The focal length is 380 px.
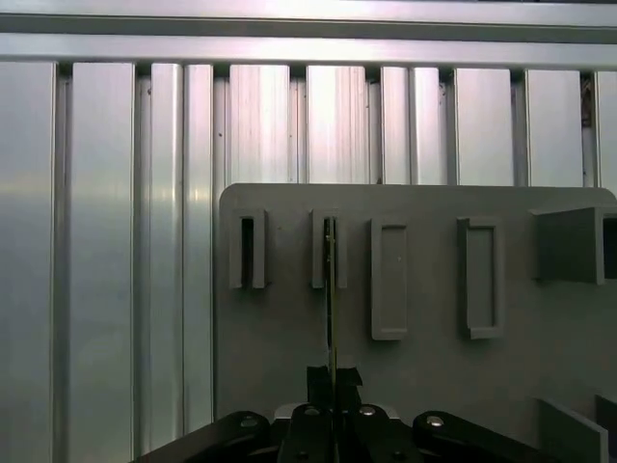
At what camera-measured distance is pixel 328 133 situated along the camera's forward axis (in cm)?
20.0

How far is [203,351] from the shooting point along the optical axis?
0.632 ft

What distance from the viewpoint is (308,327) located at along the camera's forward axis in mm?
188

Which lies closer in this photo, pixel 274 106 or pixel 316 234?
pixel 316 234

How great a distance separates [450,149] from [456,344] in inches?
4.02

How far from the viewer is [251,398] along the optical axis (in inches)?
7.37

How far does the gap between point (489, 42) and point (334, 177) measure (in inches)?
4.47

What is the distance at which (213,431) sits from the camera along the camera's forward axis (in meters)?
0.099

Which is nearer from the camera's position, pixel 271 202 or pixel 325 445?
pixel 325 445

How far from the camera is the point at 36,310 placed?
0.189 metres

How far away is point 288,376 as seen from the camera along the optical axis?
188 mm

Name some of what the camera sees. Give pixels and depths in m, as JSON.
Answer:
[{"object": "slotted holder", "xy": [317, 253], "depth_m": 0.173}, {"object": "plate", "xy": [434, 387], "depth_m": 0.190}]

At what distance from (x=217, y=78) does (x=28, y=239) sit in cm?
12.7

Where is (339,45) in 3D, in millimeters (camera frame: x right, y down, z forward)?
(17, -101, 201)

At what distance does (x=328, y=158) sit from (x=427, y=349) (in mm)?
109

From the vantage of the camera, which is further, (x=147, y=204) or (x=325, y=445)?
(x=147, y=204)

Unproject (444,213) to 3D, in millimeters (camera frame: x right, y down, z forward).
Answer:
(70, -12, 192)

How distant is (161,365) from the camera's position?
19.2cm
